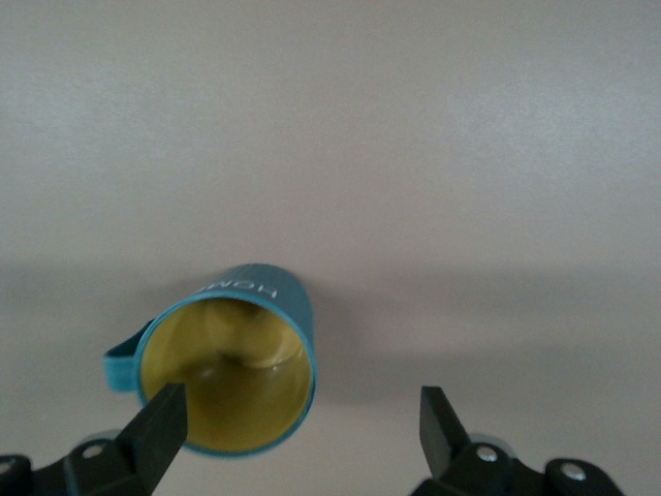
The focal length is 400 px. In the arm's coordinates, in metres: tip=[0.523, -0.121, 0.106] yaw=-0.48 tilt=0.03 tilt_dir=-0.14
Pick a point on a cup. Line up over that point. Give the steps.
Cup: pixel (232, 373)
Going straight down, the gripper lands at: (311, 318)
Gap right in the image ≈ -0.052 m
Gap up in the image ≈ -0.032 m
Image right, in the arm's axes = (cos(yaw), sin(yaw)) = (cos(-0.48), sin(-0.48)) = (0.887, -0.462)
Image up, in the arm's axes = (-sin(yaw), cos(yaw)) = (0.462, 0.887)
Move = gap right × image right + gap up × image up = -0.052 × (0.887, -0.462) + (-0.032) × (0.462, 0.887) = (-0.061, -0.004) m
Target = tip + move = (0.523, -0.121) + (-0.061, -0.004) = (0.462, -0.125) m
Distance to move = √((-0.061)² + (-0.004)²) = 0.061 m
Lined up before moving (within 0.02 m)? 0.061 ≥ 0.02, so no
